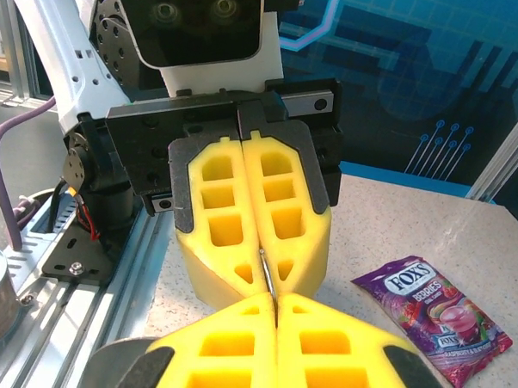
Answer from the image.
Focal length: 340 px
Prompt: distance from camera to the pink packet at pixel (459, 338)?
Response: 39.0cm

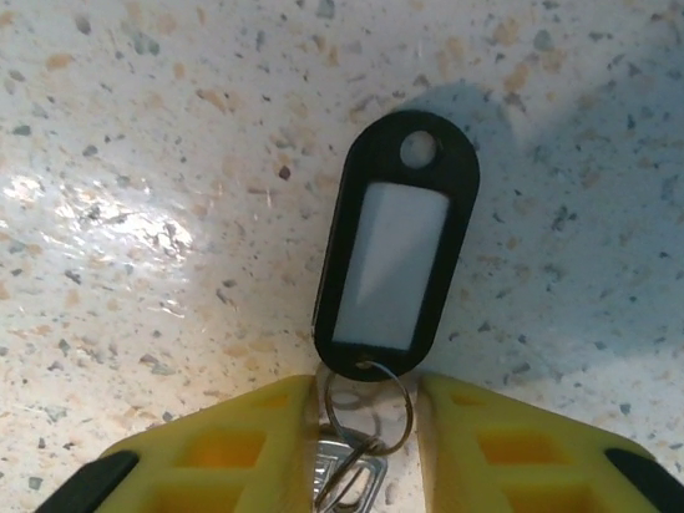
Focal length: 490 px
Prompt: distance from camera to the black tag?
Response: 8.0cm

